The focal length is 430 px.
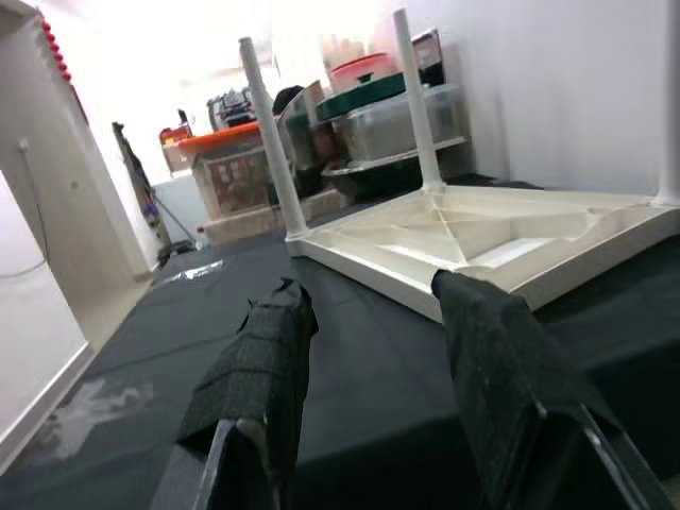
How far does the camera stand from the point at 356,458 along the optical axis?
309 mm

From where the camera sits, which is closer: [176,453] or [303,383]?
[176,453]

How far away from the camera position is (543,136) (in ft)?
2.700

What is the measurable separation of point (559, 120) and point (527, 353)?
82.9 centimetres

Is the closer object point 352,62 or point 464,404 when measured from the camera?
point 464,404

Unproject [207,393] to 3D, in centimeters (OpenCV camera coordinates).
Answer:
(-2.1, 2.1, 6.6)

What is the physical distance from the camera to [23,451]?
416 millimetres

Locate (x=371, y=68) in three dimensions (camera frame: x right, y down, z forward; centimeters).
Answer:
(7.8, -51.4, 119.8)

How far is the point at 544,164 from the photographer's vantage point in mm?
839

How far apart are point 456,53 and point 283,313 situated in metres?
1.125

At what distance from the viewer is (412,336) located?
1.471 feet

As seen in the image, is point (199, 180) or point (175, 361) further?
point (199, 180)

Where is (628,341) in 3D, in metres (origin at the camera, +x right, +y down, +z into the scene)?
(0.237, 0.072, 0.359)

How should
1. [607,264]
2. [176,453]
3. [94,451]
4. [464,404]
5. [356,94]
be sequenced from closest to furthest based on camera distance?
[176,453] < [464,404] < [94,451] < [607,264] < [356,94]

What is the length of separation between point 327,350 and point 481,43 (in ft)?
2.625

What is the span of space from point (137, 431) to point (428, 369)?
27.7 centimetres

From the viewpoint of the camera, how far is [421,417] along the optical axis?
33.2 cm

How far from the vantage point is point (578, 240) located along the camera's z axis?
1.690ft

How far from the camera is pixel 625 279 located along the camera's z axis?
1.494ft

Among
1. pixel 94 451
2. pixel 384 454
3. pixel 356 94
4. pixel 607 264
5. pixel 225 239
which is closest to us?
pixel 384 454

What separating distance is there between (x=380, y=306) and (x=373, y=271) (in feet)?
0.190

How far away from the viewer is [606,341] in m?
0.366
